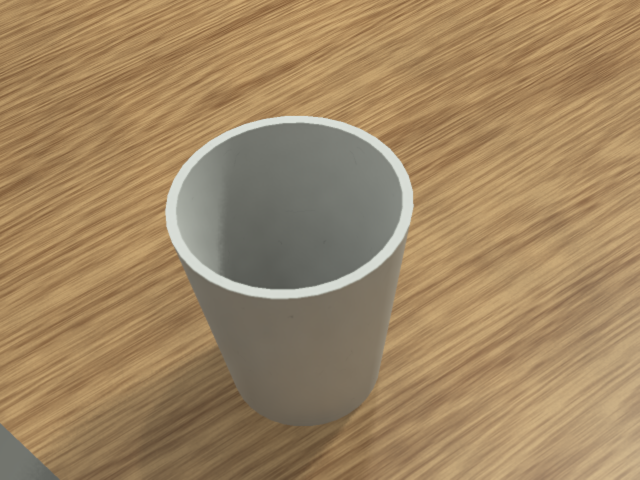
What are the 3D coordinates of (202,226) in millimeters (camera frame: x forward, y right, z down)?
(362, -36, -4)

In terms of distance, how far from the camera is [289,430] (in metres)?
0.383

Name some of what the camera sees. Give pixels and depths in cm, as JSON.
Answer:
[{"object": "cup", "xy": [294, 236], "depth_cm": 39.1}]

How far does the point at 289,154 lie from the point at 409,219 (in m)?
0.054

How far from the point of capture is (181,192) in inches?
13.61

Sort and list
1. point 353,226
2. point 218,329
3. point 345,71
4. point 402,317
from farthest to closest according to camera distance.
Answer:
point 345,71, point 402,317, point 353,226, point 218,329

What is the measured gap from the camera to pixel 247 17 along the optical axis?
52.4 cm

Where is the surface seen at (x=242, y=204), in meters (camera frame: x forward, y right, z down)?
(0.375, -0.025, -0.011)

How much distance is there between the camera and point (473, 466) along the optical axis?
14.61 inches

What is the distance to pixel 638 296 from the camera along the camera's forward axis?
0.411m

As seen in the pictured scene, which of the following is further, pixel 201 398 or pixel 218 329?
pixel 201 398

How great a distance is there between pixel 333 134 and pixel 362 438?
0.098 m

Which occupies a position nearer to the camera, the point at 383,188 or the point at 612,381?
the point at 383,188

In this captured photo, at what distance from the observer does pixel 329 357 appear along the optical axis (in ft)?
1.141

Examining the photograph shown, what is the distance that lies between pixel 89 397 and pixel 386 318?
0.108 metres

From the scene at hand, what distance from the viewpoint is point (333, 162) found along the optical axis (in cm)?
36.7

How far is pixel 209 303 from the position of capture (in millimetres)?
337

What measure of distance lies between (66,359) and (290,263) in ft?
0.277
